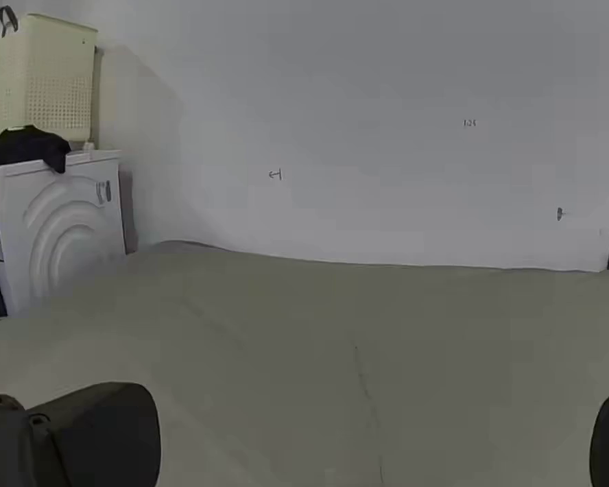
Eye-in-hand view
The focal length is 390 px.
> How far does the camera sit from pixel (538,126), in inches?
About 41.3 in.
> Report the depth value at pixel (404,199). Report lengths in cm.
About 122.8 cm from the camera.
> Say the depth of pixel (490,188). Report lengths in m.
Roughly 1.144 m.
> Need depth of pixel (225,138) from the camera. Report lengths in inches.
Around 52.9 in.
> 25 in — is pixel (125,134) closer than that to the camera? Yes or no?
No.
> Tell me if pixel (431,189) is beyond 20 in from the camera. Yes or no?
Yes.
